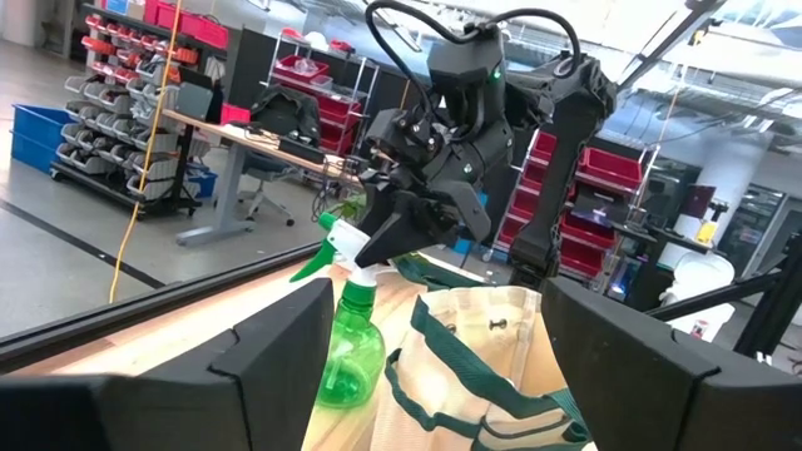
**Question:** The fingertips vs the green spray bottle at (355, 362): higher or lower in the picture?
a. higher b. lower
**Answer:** a

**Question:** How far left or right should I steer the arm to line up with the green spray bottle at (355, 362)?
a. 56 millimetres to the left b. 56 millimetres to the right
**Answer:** a

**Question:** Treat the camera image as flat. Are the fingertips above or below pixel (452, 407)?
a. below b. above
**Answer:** b

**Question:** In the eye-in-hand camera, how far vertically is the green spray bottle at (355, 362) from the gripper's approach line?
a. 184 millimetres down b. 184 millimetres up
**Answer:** a

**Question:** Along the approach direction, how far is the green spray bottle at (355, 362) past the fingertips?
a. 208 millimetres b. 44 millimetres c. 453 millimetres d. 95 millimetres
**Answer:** a

